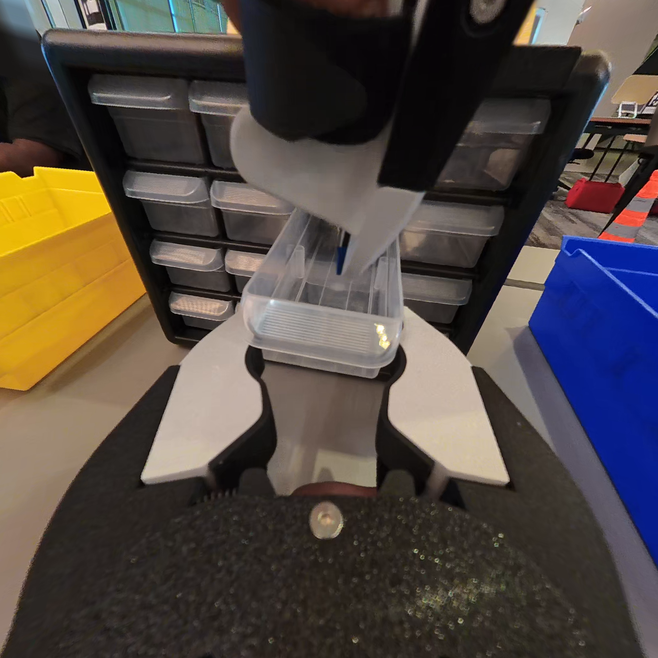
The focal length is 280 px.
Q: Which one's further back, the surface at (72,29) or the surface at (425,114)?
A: the surface at (72,29)
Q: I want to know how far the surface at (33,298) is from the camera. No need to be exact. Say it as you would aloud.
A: twenty-one centimetres
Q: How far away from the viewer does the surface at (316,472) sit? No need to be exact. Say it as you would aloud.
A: nineteen centimetres
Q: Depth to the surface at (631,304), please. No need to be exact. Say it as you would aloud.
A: nineteen centimetres
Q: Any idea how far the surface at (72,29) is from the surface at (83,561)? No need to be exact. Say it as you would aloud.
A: twenty-two centimetres
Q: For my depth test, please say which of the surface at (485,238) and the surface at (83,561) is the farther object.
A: the surface at (485,238)
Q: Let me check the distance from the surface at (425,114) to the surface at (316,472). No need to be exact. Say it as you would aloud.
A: nineteen centimetres
